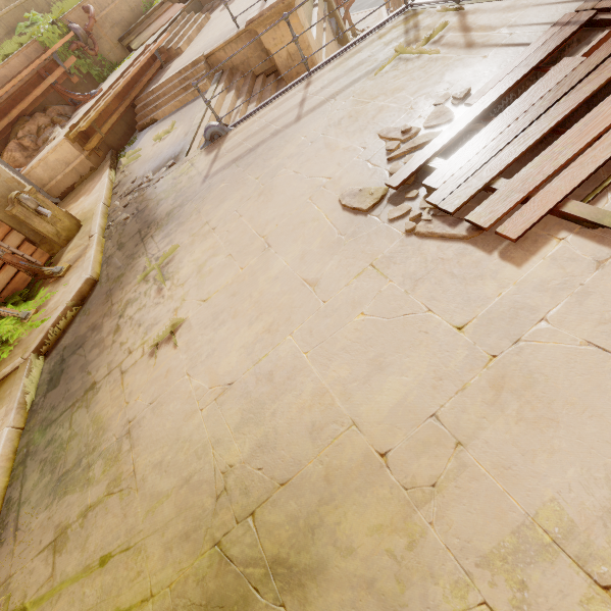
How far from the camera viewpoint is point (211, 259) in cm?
459

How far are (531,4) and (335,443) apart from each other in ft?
19.5

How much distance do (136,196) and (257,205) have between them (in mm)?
4360

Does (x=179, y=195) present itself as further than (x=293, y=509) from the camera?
Yes

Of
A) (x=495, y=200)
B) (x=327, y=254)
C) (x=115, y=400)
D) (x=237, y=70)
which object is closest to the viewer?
(x=495, y=200)

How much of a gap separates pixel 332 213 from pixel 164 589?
3785 mm

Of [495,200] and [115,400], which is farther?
[115,400]

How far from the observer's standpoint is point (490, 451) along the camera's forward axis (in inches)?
76.1

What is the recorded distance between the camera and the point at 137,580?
253 centimetres

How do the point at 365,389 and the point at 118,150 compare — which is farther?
the point at 118,150

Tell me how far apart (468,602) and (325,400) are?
1417 mm

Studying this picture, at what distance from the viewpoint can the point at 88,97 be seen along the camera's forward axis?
11.6m

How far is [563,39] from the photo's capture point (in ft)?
11.3

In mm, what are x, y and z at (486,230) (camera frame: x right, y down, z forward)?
(1482, -616, 2673)

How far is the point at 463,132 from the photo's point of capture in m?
3.57

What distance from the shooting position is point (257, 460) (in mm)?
2612

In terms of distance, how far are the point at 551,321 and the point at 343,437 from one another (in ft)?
5.36

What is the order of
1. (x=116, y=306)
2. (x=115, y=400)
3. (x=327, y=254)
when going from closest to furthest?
(x=327, y=254) < (x=115, y=400) < (x=116, y=306)

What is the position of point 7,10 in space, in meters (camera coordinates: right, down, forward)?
(-10.55, -10.43, 11.98)

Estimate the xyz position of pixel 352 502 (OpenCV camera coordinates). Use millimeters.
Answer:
(311, 1307, 2128)

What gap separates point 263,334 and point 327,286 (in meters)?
0.82

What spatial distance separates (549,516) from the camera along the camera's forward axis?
1.66 metres

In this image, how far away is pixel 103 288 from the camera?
18.9ft
